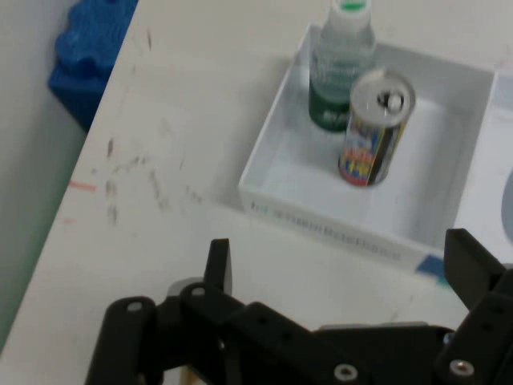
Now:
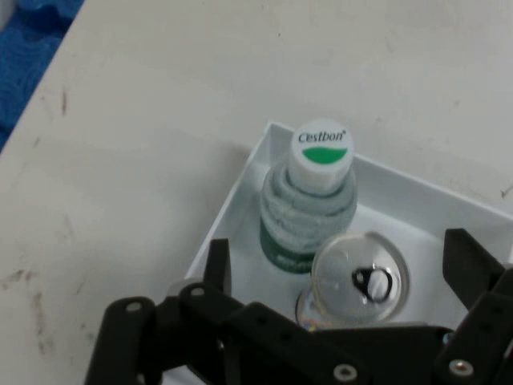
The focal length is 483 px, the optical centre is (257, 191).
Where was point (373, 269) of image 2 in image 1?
[390, 96]
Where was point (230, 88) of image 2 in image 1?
[273, 17]
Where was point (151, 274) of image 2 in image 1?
[231, 152]
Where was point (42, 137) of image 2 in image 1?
[137, 67]
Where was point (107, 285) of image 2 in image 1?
[200, 162]
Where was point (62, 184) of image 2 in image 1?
[157, 98]
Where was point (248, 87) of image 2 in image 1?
[287, 14]
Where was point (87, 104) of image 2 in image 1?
[166, 40]
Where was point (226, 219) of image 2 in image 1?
[283, 100]
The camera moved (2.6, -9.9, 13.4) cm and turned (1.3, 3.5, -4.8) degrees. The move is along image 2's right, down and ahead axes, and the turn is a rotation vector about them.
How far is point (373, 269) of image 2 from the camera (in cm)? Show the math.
Match in image 1: (390, 96)
Lens distortion: small
Without the rotation = (390, 96) rotated by (-1.3, -3.5, 4.8) degrees = (365, 119)
Shift in y = 119 - 269 = -150 px
Pixels from centre = 119 - 191 = -72 px
Depth = (focal length * move down - pixels from centre * move ahead) / shift = (483 * (-9.9) - (-72) * 13.4) / (-150) = (-4781.7 - (-964.8)) / (-150) = -3816.9 / (-150) = 25.4 cm
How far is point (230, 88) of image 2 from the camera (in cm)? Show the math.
Match in image 1: (273, 17)
Lens distortion: small
Without the rotation = (273, 17) rotated by (-1.3, -3.5, 4.8) degrees = (257, 30)
Shift in y = 30 - 88 = -58 px
Pixels from centre = 30 - 191 = -161 px
Depth = (focal length * move down - pixels from centre * move ahead) / shift = (483 * (-9.9) - (-161) * 13.4) / (-58) = (-4781.7 - (-2157.4)) / (-58) = -2624.3 / (-58) = 45.2 cm
